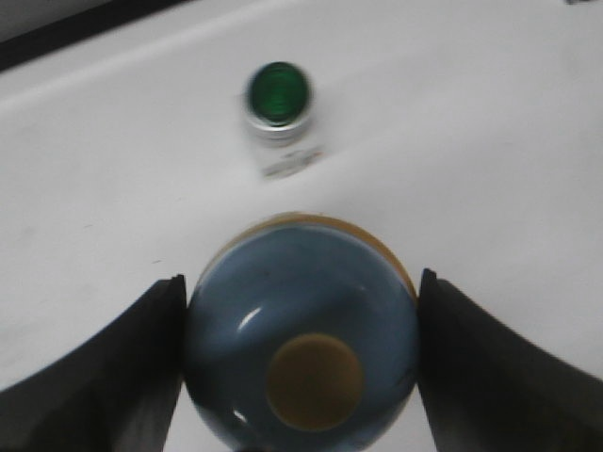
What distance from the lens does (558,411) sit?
6.6cm

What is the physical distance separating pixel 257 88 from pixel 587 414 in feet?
0.465

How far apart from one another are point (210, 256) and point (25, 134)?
11.6 cm

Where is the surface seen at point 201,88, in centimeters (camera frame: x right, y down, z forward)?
(-5.6, -6.4, 25.4)

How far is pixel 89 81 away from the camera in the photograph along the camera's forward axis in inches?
9.86

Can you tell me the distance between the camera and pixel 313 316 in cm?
9.5

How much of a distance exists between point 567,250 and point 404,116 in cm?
11.4

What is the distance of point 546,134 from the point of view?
26.3cm

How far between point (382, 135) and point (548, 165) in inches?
3.73

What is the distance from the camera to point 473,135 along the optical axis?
0.854 feet

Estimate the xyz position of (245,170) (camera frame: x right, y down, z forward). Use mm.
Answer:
(-31, -18, 249)

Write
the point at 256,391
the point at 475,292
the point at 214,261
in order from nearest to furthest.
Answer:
1. the point at 256,391
2. the point at 214,261
3. the point at 475,292

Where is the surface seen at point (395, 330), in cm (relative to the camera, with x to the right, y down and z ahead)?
(2.0, 2.7, 10.0)

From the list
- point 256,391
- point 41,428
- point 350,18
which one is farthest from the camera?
point 350,18

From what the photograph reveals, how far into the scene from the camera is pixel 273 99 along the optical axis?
17.1 centimetres

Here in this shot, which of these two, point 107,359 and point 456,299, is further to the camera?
point 456,299

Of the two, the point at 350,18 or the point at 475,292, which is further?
the point at 350,18

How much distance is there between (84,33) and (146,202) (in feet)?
0.325

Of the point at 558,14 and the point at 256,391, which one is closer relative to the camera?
the point at 256,391

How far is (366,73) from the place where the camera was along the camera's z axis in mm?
262

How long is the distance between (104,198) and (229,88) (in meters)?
0.089

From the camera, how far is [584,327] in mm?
245

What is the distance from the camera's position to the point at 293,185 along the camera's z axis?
0.819 feet
